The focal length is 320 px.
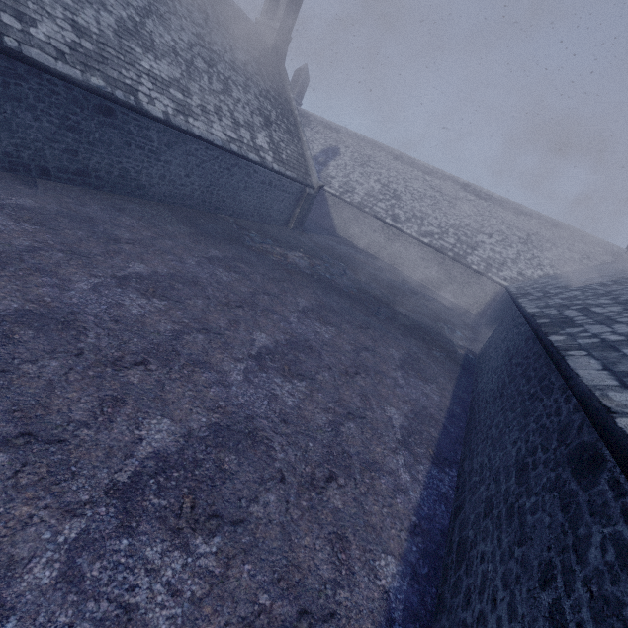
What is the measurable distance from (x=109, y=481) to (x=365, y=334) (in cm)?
792

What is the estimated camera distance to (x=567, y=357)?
4.52 meters

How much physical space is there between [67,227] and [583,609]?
1006cm

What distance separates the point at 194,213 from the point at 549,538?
1422cm

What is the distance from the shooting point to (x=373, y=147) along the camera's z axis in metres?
32.2

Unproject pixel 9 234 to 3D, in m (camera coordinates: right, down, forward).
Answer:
(-5.94, -1.54, 6.16)

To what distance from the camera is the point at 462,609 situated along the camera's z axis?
10.5 ft

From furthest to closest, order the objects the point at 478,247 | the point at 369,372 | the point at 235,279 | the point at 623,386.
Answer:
1. the point at 478,247
2. the point at 235,279
3. the point at 369,372
4. the point at 623,386

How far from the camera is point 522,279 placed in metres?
23.3

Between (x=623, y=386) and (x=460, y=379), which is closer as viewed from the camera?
(x=623, y=386)

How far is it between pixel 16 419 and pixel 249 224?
45.7 feet

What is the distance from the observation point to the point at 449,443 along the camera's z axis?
6840mm

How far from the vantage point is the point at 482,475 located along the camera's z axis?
4.94m

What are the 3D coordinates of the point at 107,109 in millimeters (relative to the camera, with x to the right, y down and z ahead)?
(-6199, -6142, 9491)

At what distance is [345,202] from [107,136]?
2107 centimetres

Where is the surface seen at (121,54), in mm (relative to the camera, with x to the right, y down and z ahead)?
(-5998, -8062, 9846)

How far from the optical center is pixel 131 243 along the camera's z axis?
26.9ft

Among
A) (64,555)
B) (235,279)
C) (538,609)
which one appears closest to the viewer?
(538,609)

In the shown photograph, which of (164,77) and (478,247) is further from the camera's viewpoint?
(478,247)

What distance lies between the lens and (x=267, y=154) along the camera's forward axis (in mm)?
15945

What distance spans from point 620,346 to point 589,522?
3322mm

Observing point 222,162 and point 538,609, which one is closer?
point 538,609

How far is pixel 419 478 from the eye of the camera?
5456 millimetres
